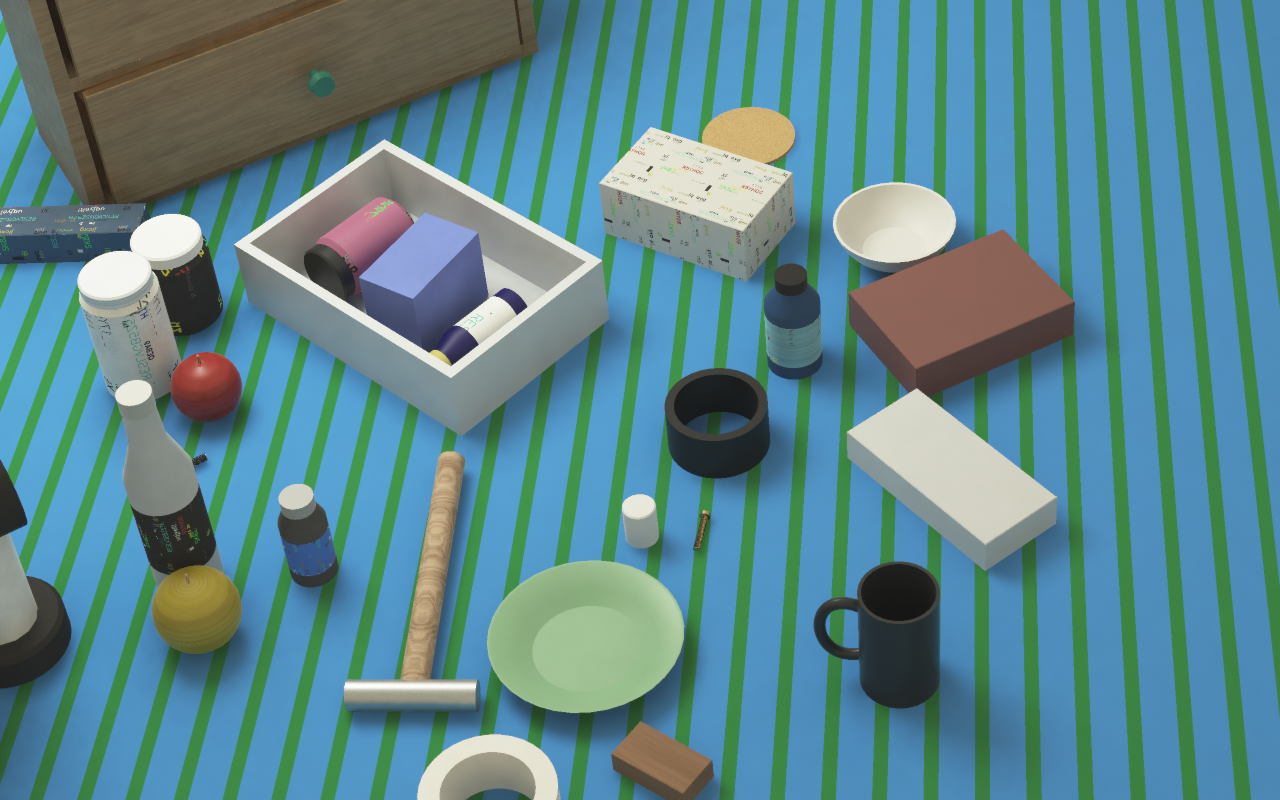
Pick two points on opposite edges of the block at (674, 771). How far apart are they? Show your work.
Real span ≈ 7.6 cm
Edge pixels: (622, 742), (703, 787)
Span in pixels = √((703 − 622)² + (787 − 742)²) = 93 px
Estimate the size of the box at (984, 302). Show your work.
Real span ≈ 18.0 cm
Edge pixels: (872, 351), (1048, 276)
Span in pixels = √((1048 − 872)² + (351 − 276)²) = 191 px
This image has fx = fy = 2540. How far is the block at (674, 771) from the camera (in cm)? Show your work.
Depth = focal length × real span ÷ span in pixels = 2540 × 7.6 ÷ 93 = 207.6 cm
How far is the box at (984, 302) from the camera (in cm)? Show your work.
Depth = focal length × real span ÷ span in pixels = 2540 × 18.0 ÷ 191 = 239.4 cm
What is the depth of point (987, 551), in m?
2.151
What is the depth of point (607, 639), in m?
2.142
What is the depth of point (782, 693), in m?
2.091
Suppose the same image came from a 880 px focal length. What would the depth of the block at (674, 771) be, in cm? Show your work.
Depth = focal length × real span ÷ span in pixels = 880 × 7.6 ÷ 93 = 71.9 cm
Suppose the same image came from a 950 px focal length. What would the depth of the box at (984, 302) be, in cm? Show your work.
Depth = focal length × real span ÷ span in pixels = 950 × 18.0 ÷ 191 = 89.5 cm
